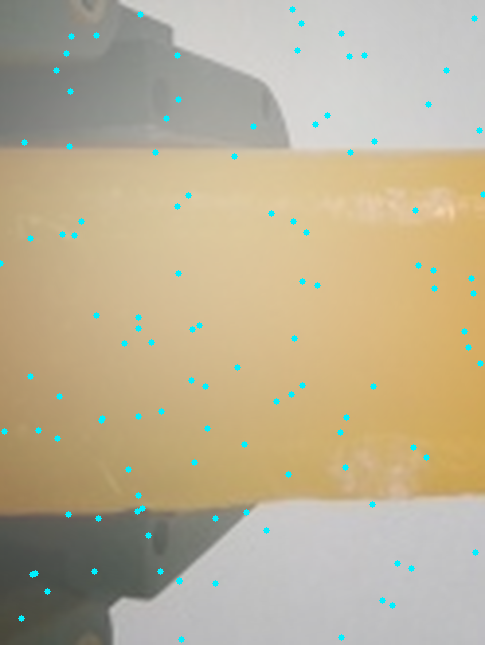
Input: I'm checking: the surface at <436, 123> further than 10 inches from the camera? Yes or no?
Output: no
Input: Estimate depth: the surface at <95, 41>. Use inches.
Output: approximately 3.0 inches
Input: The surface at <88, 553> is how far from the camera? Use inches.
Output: approximately 3.3 inches
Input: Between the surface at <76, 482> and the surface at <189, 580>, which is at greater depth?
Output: the surface at <189, 580>
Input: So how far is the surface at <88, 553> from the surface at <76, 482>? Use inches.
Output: approximately 0.5 inches
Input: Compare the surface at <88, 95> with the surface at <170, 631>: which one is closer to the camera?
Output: the surface at <88, 95>
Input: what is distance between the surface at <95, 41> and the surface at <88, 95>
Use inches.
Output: approximately 0.2 inches
